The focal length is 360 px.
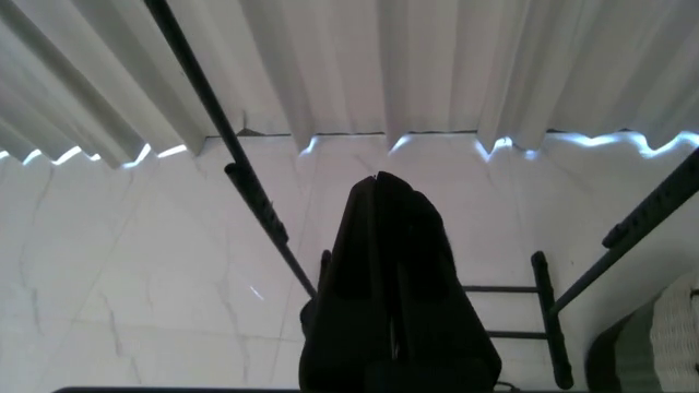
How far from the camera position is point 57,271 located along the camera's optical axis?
141.9 cm

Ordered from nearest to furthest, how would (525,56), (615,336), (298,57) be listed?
(615,336)
(525,56)
(298,57)

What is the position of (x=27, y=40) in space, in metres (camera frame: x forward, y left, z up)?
(1.228, 1.126, 0.556)

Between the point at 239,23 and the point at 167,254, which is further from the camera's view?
the point at 167,254

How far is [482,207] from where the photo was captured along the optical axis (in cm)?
132.7

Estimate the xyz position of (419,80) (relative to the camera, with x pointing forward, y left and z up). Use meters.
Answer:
(1.310, -0.268, 0.439)

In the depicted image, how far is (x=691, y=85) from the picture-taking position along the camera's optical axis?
3.753 feet

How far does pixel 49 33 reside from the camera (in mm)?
1221

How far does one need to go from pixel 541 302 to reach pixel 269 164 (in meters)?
1.178

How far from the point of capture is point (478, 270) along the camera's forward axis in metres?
1.196

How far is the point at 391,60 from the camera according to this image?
1.229 m

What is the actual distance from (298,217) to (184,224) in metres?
0.491

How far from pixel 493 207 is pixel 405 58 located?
0.633m

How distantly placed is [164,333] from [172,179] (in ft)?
2.321

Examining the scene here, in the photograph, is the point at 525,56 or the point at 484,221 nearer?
the point at 525,56

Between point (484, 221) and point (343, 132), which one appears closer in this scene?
point (484, 221)

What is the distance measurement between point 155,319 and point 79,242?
570 mm

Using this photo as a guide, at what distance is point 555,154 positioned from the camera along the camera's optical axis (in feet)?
4.638

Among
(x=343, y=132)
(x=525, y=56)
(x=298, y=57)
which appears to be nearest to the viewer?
(x=525, y=56)

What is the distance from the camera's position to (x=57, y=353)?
4.018 ft

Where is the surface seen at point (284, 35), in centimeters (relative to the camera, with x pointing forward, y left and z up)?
(121.2, 21.7, 56.2)

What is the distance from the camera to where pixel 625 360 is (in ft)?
2.652

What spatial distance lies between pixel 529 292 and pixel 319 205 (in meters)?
0.805
